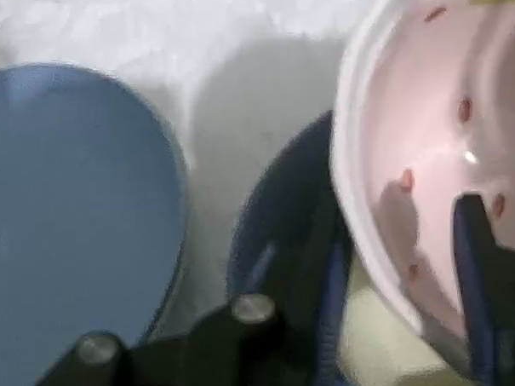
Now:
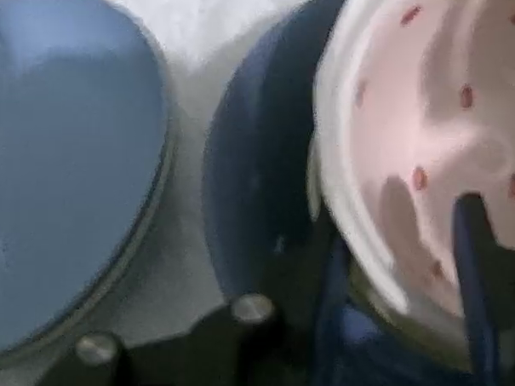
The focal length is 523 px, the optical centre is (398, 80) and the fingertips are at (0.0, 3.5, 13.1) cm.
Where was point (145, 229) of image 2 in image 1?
[166, 315]
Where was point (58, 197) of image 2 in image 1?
[77, 273]
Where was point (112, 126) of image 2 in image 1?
[127, 207]
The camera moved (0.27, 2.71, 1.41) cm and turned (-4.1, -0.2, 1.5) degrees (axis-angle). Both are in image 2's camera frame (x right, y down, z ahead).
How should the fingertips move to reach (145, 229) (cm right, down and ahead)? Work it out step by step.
Same point in image 1: (166, 315)
Lens distortion: too large to triangulate
Depth by eye ≈ 15.9 cm
Right of the camera ≈ -8.7 cm
Down from the camera ≈ 5.1 cm
Offset = (right, down, depth) - fingertips = (-8.7, 5.1, 15.9) - (0.0, 3.5, 13.1) = (-8.7, 1.6, 2.8) cm
Between the fingers? no
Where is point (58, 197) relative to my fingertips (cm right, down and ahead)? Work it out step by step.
Same point in image 1: (77, 273)
Lens distortion: too large to triangulate
Depth by eye ≈ 18.9 cm
Right of the camera ≈ -14.8 cm
Down from the camera ≈ 5.1 cm
Offset = (right, down, depth) - fingertips = (-14.8, 5.1, 18.9) - (0.0, 3.5, 13.1) = (-14.8, 1.6, 5.8) cm
Between the fingers? no
